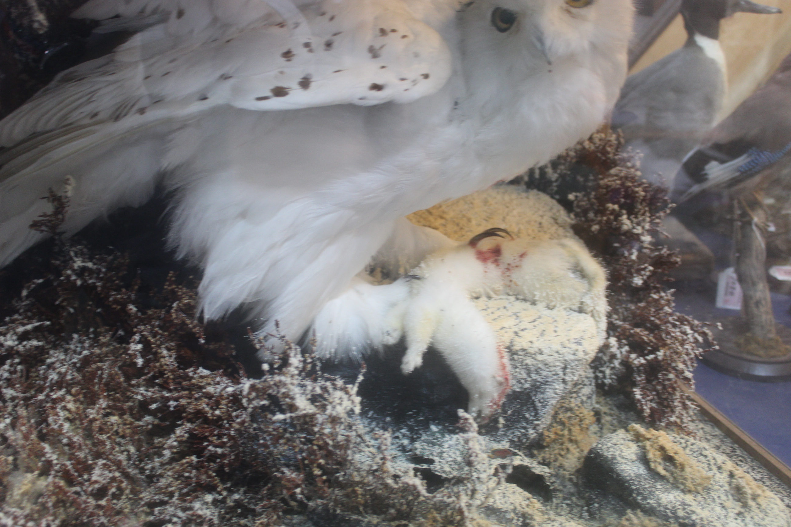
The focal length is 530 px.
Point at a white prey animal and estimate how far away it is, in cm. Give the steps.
Position in the image: (489, 279)
Edges: (401, 363), (589, 253)
Apparent size = √((589 − 401)² + (363 − 253)²) = 218 px
Physical size ≈ 14.5 cm
Depth = focal length × physical size ÷ apparent size = 530 × 14.5 ÷ 218 = 35.3 cm
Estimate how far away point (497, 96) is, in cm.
32.1
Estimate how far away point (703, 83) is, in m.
0.331
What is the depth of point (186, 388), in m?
0.312
